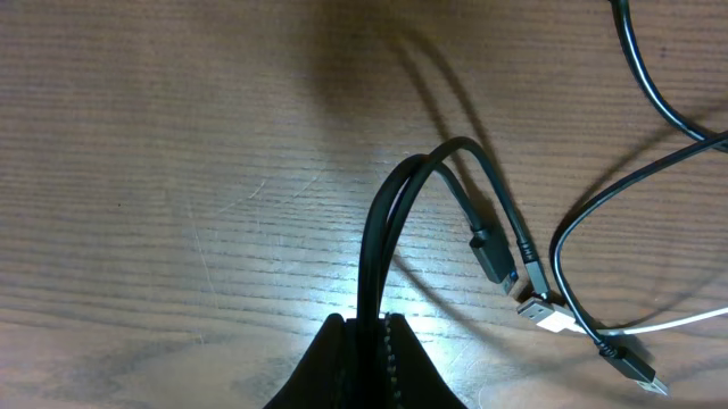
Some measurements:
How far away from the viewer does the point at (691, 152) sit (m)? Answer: 0.166 meters
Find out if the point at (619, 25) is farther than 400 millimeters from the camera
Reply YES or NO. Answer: NO
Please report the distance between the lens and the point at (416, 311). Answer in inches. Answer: 7.5 inches
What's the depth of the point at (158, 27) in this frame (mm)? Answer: 153 millimeters
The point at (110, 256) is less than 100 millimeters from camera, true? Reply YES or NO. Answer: NO
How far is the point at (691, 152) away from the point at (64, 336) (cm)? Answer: 32.2 centimeters
